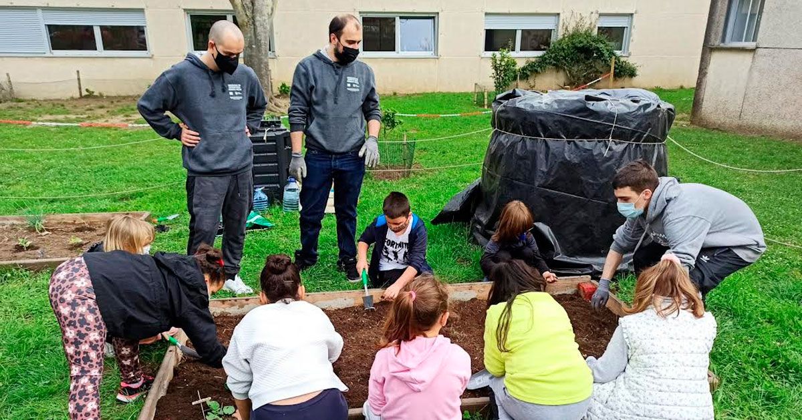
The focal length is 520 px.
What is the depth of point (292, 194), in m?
5.344
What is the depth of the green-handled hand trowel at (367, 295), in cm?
325.8
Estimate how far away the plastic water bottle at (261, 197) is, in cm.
528.1
